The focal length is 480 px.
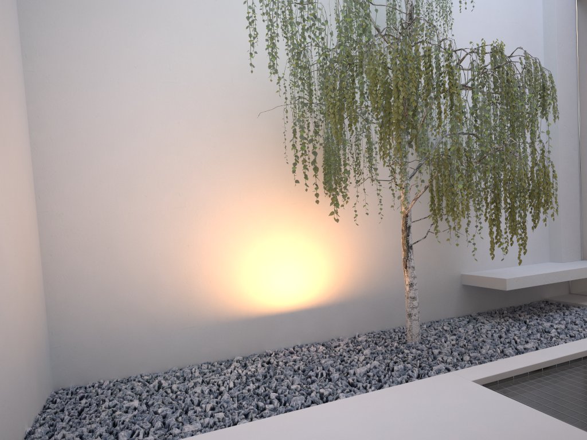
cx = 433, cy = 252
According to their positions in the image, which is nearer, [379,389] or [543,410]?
[543,410]

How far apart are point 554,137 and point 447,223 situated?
1.65 m

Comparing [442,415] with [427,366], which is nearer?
[442,415]

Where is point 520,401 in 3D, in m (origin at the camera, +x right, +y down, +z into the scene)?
(0.49, 0.77, 2.50)

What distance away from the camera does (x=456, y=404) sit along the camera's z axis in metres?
2.39

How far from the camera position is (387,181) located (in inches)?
168

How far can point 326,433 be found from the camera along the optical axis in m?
2.14

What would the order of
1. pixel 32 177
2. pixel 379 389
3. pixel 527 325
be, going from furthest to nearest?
pixel 527 325 > pixel 32 177 > pixel 379 389

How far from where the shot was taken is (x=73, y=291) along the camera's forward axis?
316 cm

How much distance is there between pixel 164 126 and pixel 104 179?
52 centimetres

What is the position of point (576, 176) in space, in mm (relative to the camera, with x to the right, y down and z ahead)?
(1572, -821, 5178)

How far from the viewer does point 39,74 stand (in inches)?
119

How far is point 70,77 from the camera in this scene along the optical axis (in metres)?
3.12

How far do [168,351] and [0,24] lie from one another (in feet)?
7.09

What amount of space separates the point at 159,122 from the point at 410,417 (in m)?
2.73

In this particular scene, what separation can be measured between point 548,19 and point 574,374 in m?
3.85

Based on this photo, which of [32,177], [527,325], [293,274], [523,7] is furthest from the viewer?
[523,7]

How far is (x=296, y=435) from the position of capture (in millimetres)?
2137

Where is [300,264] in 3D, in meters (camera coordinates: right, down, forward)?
(-1.04, 0.10, 3.90)

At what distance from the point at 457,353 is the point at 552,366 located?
69 centimetres

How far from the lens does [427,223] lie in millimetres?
4484

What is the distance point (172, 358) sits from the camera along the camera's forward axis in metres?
3.46

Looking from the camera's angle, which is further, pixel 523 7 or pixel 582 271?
pixel 523 7
